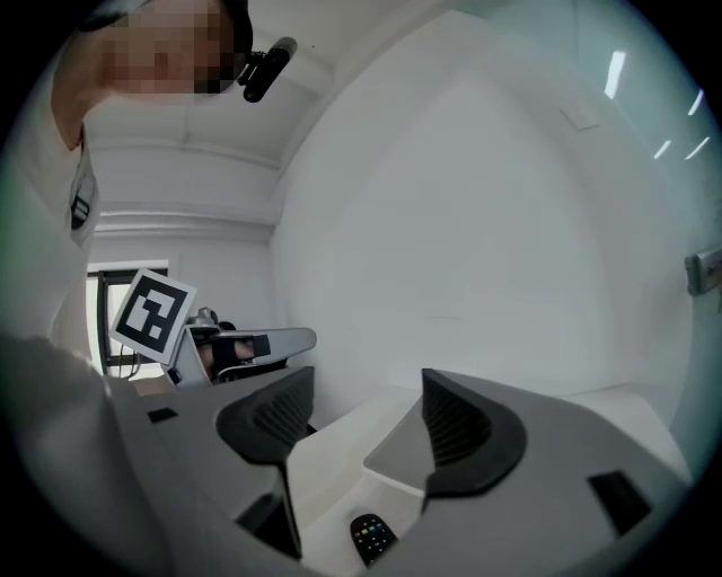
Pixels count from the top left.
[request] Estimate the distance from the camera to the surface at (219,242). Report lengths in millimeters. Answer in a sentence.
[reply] The camera's distance to the surface at (219,242) comes out to 1156 mm.
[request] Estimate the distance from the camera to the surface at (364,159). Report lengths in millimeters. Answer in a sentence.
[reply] The camera's distance to the surface at (364,159) comes out to 565 mm.
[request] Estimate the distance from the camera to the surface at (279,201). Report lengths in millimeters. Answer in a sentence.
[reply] The camera's distance to the surface at (279,201) comes out to 1230 mm.
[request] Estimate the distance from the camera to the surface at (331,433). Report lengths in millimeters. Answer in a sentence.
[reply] The camera's distance to the surface at (331,433) comes out to 331 mm.
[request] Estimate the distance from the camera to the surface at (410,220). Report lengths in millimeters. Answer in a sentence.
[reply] The camera's distance to the surface at (410,220) comes out to 467 mm.
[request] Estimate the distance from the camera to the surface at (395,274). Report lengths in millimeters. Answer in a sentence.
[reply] The camera's distance to the surface at (395,274) comes out to 518 mm.
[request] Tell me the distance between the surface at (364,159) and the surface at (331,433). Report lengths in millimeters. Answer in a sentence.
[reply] The 3D distance between the surface at (364,159) and the surface at (331,433) comes to 879 mm.
